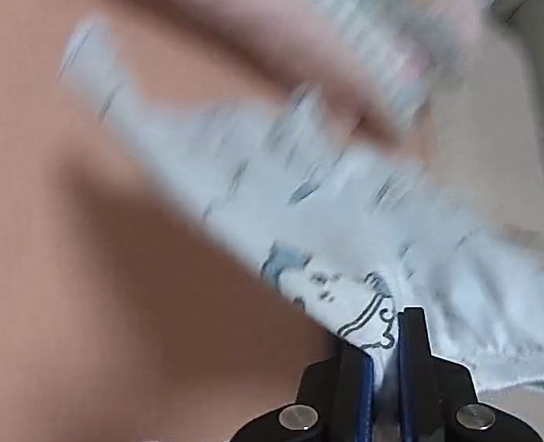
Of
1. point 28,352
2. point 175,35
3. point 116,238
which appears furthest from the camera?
point 175,35

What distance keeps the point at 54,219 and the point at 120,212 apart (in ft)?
0.252

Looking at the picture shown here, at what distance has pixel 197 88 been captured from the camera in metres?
0.628

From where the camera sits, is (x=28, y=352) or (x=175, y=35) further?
(x=175, y=35)

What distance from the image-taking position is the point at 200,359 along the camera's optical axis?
517 millimetres

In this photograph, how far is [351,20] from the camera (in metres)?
0.602

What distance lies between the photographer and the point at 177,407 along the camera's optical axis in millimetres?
482

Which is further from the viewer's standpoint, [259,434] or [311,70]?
[311,70]

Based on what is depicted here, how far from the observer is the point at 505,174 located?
0.931 meters

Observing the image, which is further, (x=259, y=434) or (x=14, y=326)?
(x=14, y=326)

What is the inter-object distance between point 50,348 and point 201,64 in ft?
1.350

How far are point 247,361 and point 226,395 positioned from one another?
0.048 metres

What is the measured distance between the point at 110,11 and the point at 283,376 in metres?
0.508

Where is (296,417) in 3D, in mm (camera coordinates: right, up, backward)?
(3, -35, -83)

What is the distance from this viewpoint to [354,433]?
8.0 centimetres

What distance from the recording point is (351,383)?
9.3cm

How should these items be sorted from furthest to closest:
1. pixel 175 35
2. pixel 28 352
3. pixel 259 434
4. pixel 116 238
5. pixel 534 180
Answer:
pixel 534 180 > pixel 175 35 > pixel 116 238 > pixel 28 352 > pixel 259 434

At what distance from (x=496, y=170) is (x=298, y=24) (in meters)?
0.566

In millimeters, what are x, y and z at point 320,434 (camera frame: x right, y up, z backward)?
(7, -38, -80)

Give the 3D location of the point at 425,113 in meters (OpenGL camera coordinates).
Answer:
(0.300, 0.214, -0.913)

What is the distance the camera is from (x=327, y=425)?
83mm

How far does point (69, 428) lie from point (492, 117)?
0.986 m

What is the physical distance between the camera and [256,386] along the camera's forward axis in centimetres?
54.1
